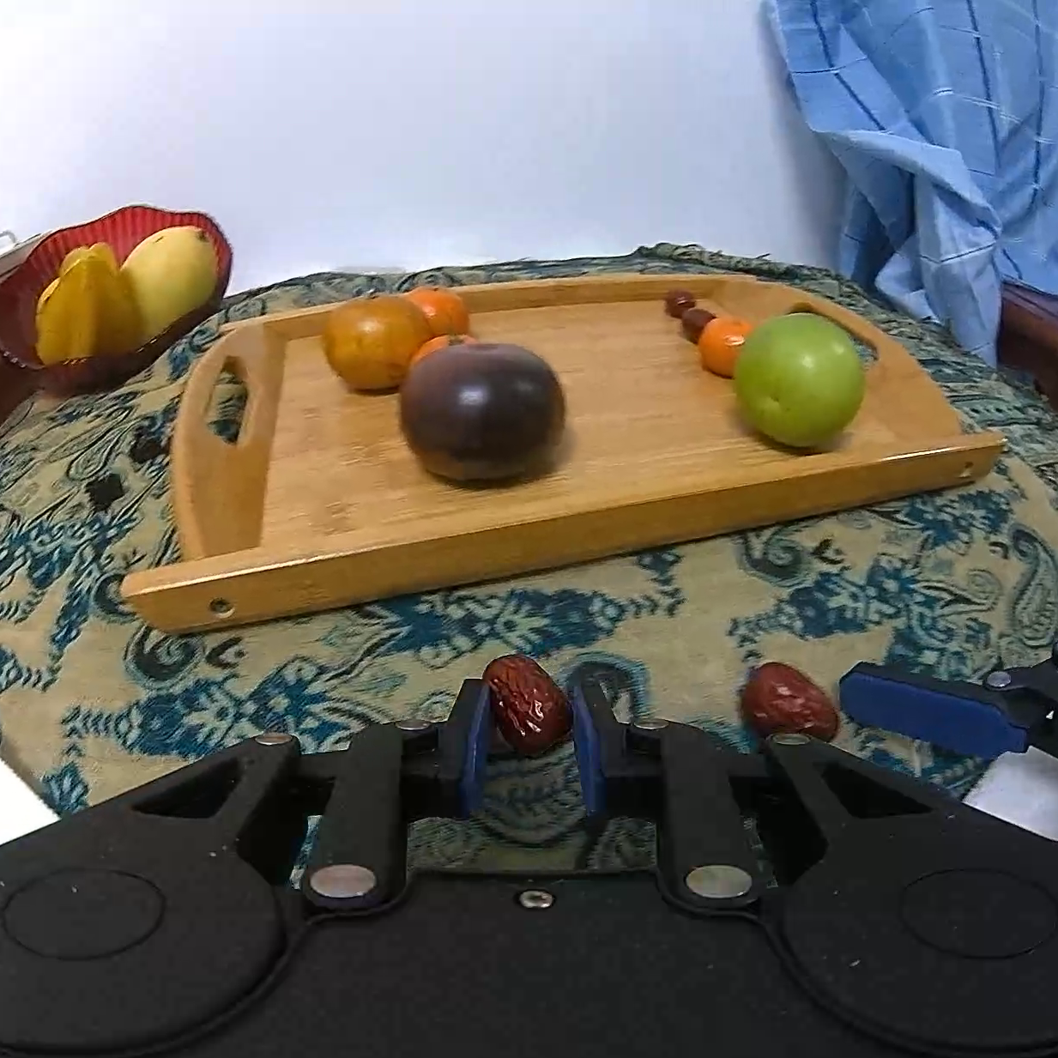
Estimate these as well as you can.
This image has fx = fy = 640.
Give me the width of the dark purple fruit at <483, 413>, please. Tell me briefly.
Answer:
Close to 6.2 centimetres.
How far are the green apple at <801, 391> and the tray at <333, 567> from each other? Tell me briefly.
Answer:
19.1 centimetres
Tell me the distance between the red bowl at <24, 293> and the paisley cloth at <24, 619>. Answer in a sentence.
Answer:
I get 38.0 centimetres.
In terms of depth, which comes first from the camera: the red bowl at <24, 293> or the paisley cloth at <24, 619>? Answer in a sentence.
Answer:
I'd say the paisley cloth.
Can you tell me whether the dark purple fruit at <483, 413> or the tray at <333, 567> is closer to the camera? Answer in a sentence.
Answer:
I'd say the tray.
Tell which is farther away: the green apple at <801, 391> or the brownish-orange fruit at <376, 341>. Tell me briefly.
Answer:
The brownish-orange fruit, I'd say.
